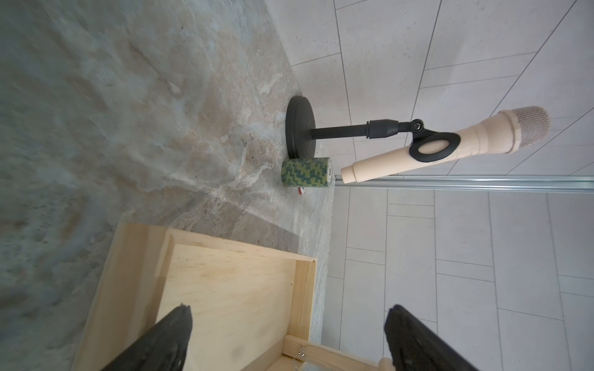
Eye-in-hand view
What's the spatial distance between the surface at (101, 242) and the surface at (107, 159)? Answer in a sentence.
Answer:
The actual distance between the surface at (101, 242) and the surface at (107, 159) is close to 0.039 m.
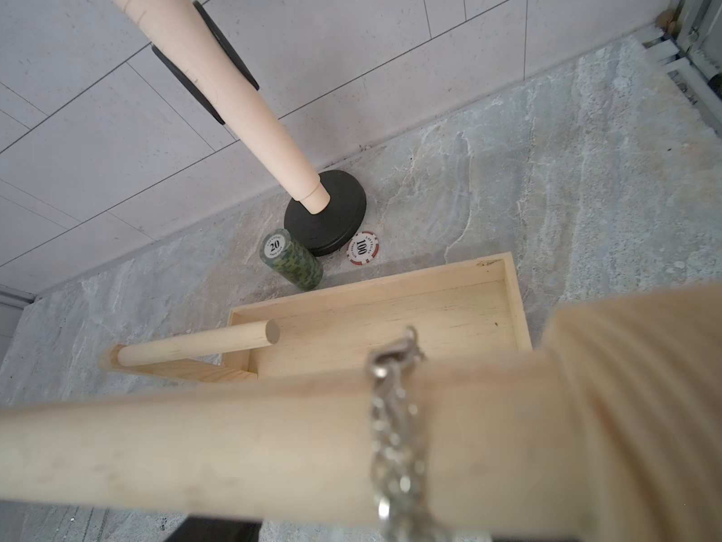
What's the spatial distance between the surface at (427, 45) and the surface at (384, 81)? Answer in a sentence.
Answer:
The actual distance between the surface at (427, 45) and the surface at (384, 81) is close to 0.057 m.
